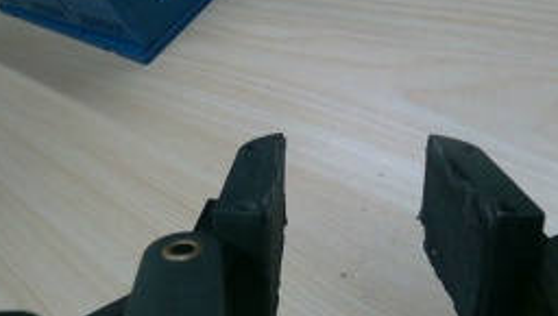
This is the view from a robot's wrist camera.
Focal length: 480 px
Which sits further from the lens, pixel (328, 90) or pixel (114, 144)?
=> pixel (114, 144)
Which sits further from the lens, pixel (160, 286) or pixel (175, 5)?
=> pixel (175, 5)
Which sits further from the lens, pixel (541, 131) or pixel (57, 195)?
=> pixel (57, 195)
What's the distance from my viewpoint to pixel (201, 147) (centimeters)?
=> about 23.8 cm
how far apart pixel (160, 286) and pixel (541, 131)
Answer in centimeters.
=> about 16.0 cm
